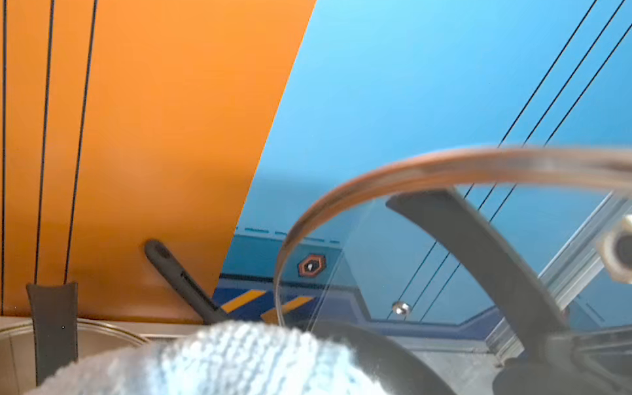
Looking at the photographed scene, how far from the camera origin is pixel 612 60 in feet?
2.09

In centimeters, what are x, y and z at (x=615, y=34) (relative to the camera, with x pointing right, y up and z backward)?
(34.8, 18.0, -61.5)

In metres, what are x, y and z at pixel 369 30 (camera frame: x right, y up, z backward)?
(0.050, 0.163, -0.487)

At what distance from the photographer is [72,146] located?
42.6 cm

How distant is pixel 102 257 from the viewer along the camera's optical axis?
51.3cm

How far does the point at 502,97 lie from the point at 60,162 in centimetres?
53.2

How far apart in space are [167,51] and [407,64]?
268 millimetres

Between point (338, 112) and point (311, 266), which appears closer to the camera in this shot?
point (338, 112)

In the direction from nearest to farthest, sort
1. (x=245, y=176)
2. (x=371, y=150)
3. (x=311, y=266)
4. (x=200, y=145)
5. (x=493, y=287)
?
1. (x=493, y=287)
2. (x=200, y=145)
3. (x=245, y=176)
4. (x=371, y=150)
5. (x=311, y=266)

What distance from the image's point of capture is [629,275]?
29.5 cm

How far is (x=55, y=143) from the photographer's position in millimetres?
418

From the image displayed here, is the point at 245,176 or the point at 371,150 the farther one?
the point at 371,150

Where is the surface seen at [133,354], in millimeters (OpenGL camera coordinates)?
(-31, -25, -68)

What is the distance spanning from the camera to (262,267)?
622 mm

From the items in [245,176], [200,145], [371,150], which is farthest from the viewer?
[371,150]

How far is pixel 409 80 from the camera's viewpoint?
21.30 inches

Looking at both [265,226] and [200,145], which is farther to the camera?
[265,226]

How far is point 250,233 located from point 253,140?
13.2cm

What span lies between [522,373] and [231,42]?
35.2 cm

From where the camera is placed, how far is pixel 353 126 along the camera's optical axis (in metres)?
0.55

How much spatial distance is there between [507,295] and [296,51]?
30.8 cm

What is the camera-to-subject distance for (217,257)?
1.908 feet

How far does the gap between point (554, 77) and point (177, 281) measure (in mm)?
523
